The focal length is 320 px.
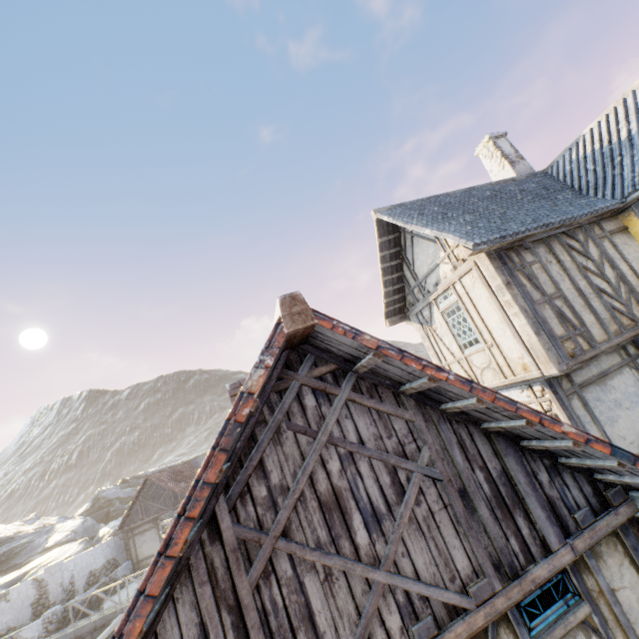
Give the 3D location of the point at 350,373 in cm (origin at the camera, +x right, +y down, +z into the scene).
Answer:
(32, 55, 321)

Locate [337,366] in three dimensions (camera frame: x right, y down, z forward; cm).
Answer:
(19, 48, 323)

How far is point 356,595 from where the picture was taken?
8.55 feet

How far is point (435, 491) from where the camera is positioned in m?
3.00

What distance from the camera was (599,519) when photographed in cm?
313

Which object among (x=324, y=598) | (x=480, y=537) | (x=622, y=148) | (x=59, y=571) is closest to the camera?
(x=324, y=598)

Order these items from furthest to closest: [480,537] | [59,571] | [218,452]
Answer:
[59,571]
[480,537]
[218,452]

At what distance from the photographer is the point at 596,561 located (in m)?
3.27

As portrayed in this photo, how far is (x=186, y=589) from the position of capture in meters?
2.43

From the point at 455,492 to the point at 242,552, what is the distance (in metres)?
1.96

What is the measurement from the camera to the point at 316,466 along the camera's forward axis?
289 cm

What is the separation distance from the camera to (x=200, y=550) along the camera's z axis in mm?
2504

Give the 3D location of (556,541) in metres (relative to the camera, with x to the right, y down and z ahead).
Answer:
(2.22, 2.08, 2.99)

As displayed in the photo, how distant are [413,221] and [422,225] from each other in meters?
0.41

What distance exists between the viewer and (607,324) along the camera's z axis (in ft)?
23.7

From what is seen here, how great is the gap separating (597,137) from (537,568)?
12.2 metres

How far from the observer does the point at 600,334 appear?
710cm

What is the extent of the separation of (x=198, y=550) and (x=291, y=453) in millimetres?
993

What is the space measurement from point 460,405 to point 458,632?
179cm

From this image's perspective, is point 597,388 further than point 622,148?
No

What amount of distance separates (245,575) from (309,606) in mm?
567

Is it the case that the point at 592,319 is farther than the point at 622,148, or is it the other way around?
the point at 622,148

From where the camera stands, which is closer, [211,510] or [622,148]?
[211,510]
